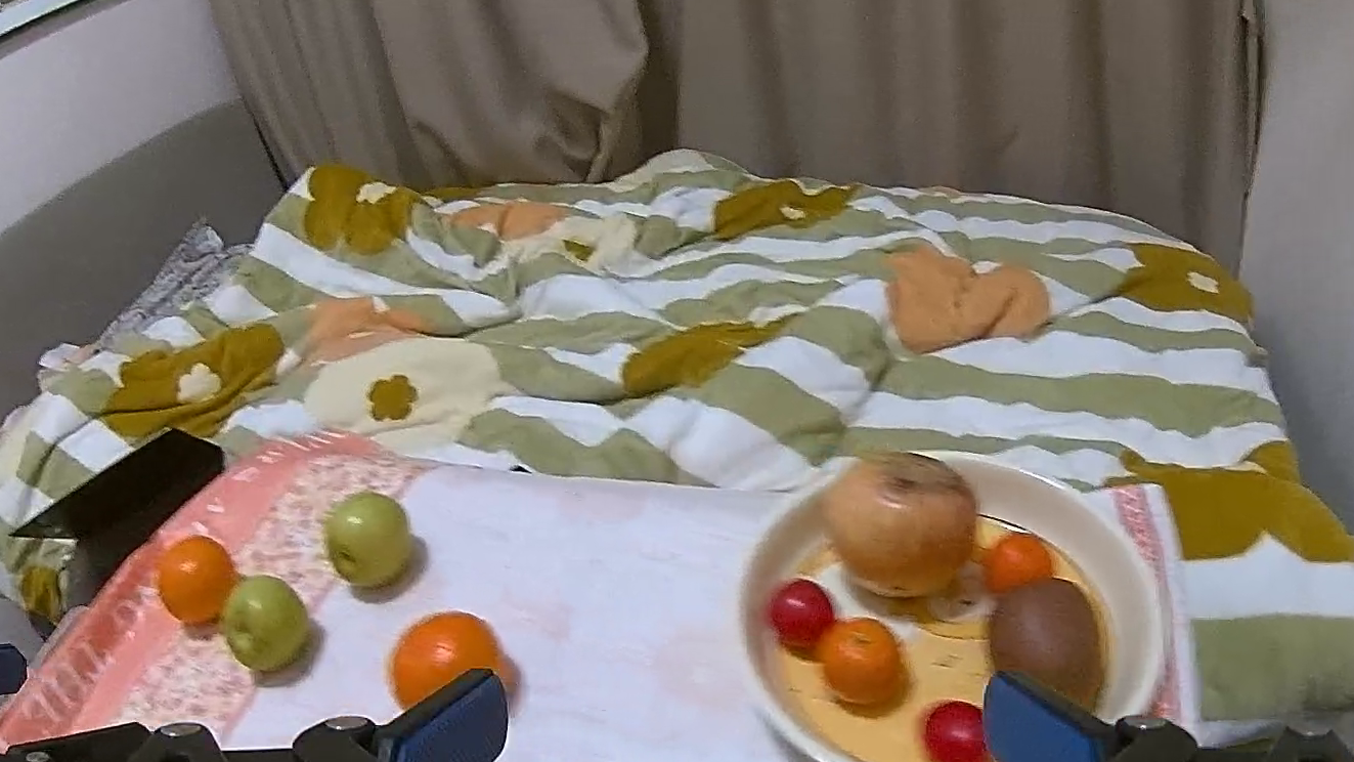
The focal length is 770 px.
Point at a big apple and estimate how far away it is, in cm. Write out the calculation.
Pixel: (901, 522)
Edge pixels: (825, 531), (977, 524)
Size in pixels = √((977 - 825)² + (531 - 524)²) = 152 px
Real size ≈ 7.1 cm
Distance from the camera = focal length · real size / size in pixels = 770 · 7.1 / 152 = 36.0 cm
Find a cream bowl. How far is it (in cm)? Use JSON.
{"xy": [1112, 587], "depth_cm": 34.4}
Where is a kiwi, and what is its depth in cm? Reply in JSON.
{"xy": [1047, 627], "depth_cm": 30.4}
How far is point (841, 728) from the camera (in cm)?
32.2
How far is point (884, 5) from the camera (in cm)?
115.8
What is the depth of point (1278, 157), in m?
0.91
